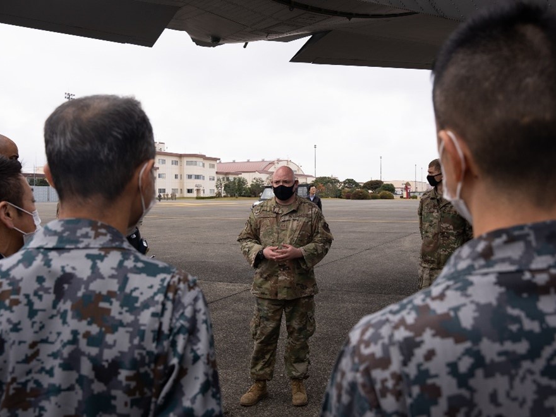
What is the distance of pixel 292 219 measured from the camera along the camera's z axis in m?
3.81

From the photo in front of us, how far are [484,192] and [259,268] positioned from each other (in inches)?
112

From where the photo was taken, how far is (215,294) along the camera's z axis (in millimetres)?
6571

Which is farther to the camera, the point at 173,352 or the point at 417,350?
the point at 173,352

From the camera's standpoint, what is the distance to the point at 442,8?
138 inches

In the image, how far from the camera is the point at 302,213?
385 cm

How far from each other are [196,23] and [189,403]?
17.1ft

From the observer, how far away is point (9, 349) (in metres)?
1.16

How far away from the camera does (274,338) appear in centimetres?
361

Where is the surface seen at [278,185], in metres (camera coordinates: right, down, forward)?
(0.00, -0.18, 3.79)

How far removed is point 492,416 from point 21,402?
1.05 m

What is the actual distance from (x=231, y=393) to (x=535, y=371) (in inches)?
119

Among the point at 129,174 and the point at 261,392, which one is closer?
the point at 129,174

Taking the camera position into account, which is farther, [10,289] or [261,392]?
[261,392]

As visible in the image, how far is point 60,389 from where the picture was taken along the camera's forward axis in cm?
115

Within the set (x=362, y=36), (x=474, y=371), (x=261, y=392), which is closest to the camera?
(x=474, y=371)

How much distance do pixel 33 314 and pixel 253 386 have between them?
2.56 metres

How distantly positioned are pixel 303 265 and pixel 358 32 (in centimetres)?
328

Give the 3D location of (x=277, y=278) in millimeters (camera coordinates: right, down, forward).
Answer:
(-6, 538, 3620)

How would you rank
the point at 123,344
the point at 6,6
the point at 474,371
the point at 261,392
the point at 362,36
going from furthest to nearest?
the point at 362,36
the point at 6,6
the point at 261,392
the point at 123,344
the point at 474,371

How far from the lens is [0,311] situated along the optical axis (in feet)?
3.85

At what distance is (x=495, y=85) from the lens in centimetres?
89

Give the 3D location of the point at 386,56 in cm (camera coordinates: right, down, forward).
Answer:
(146, -203, 633)
